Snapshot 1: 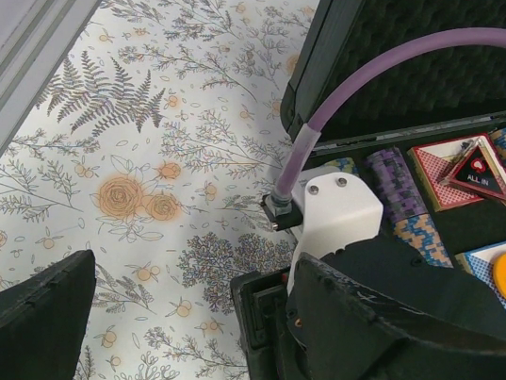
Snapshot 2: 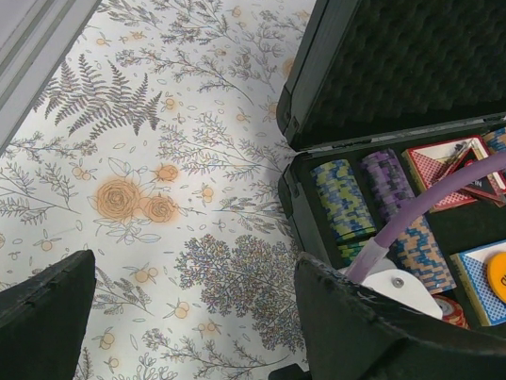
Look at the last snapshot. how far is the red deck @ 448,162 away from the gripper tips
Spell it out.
Thirty-five centimetres.
